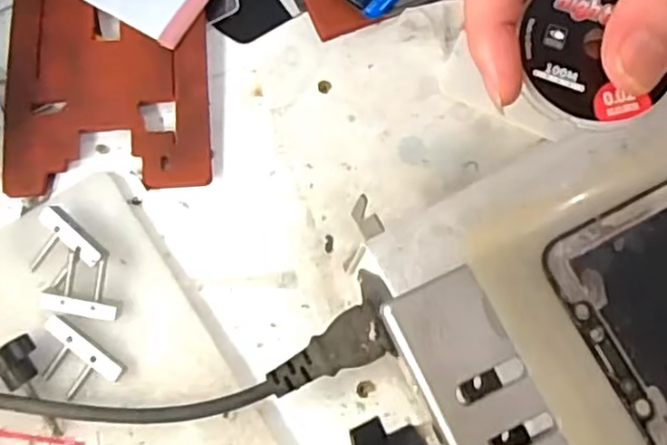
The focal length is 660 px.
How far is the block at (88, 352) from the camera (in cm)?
31.4
